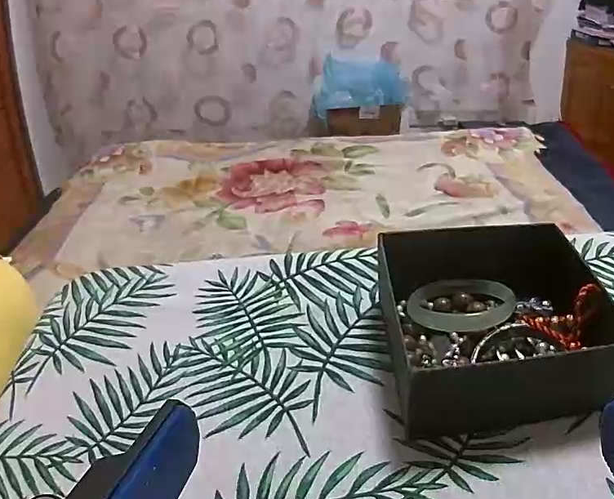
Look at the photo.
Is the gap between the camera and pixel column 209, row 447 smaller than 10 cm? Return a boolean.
false
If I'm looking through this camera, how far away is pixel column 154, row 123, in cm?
That's 210.4 cm.
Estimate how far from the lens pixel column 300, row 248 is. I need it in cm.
95.6 cm, roughly.
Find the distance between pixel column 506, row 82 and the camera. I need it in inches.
Estimated at 79.7 in.
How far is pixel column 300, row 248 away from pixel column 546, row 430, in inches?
Close to 28.9 in.
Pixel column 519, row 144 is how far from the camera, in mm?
It's roughly 1358 mm from the lens.
